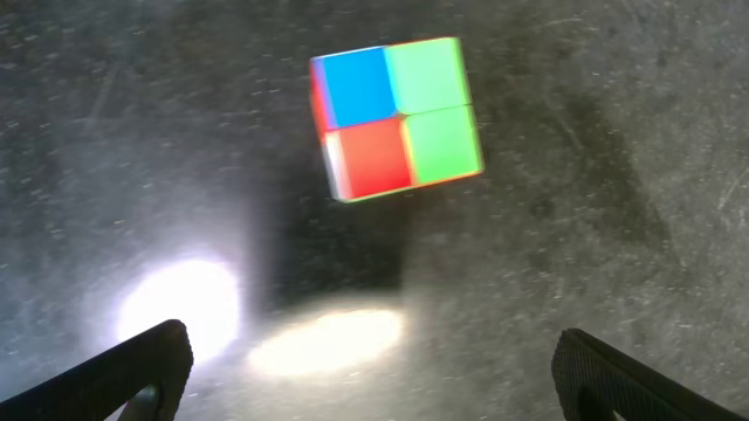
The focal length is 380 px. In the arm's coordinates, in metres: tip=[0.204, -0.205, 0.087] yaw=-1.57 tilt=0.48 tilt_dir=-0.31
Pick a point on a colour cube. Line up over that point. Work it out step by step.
Colour cube: at (391, 95)
Where the gripper would land: (346, 272)
Offset right in the picture: about 0.010 m
Offset up in the picture: about 0.069 m
Picture right, in the arm's axes = (cos(yaw), sin(yaw)) = (cos(-1.57), sin(-1.57)) = (0.001, -1.000)
Picture up, in the arm's axes = (-sin(yaw), cos(yaw)) = (1.000, 0.001)
Move = offset right * picture right + offset up * picture up = 0.010 * (0.001, -1.000) + 0.069 * (1.000, 0.001) = (0.069, -0.010) m
Target = tip + move = (0.204, -0.205) + (0.069, -0.010) = (0.273, -0.215) m
Length of the move = sqrt(0.069^2 + (-0.010)^2) = 0.070 m
Already lined up (within 0.02 m)? 0.070 >= 0.02, so no
